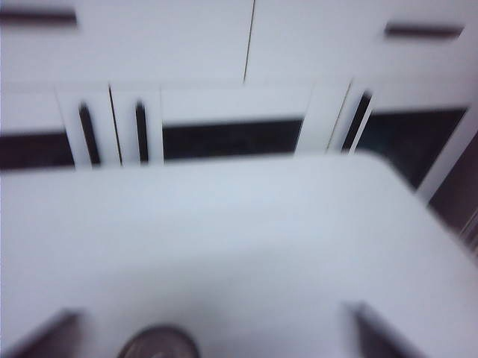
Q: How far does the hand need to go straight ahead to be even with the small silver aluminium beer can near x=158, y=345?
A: 0.080 meters
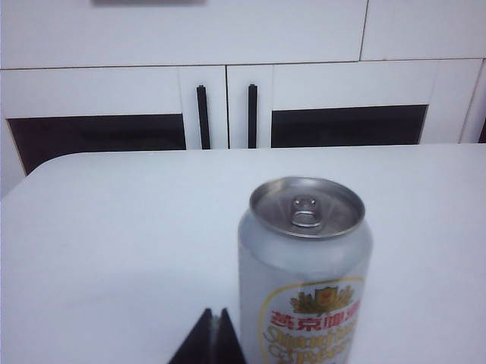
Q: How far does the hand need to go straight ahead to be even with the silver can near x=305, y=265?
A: 0.052 meters
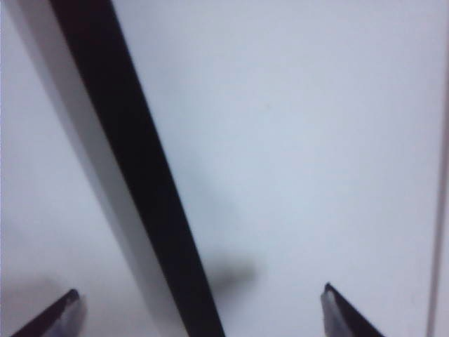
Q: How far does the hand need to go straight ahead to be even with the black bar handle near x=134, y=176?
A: 0.024 meters
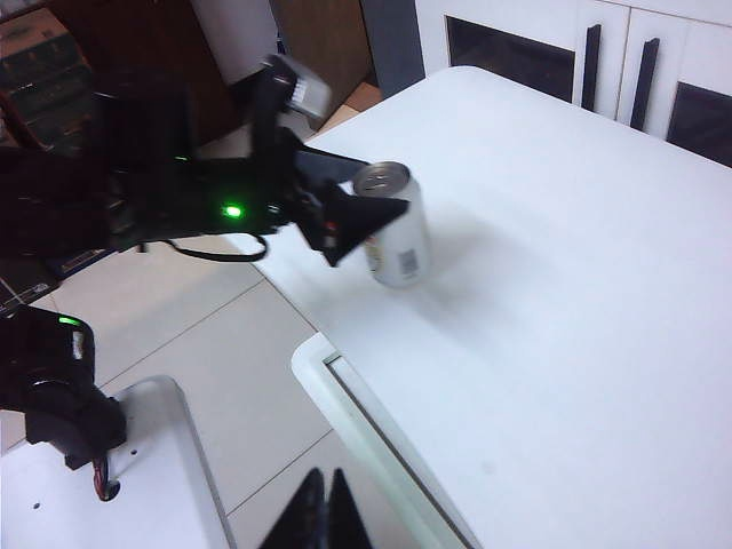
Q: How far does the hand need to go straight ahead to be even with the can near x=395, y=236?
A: 0.352 meters
